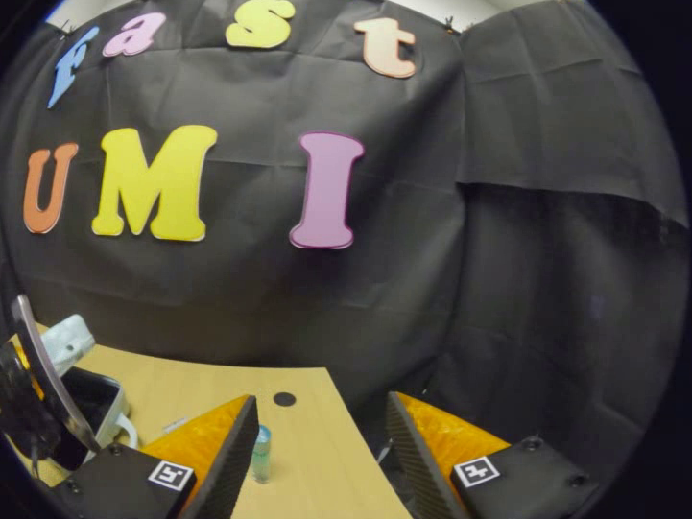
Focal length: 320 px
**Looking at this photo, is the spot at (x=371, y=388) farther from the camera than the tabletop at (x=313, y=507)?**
Yes.

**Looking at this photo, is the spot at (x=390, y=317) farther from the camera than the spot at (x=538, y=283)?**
Yes.

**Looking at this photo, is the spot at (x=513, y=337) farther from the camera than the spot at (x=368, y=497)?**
Yes.

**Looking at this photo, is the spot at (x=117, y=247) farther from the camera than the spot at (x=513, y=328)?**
No.

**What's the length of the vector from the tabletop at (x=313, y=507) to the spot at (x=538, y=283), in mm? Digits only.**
792

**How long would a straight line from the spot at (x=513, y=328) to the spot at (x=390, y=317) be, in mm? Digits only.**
371

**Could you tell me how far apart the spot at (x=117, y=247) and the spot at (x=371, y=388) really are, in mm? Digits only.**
892

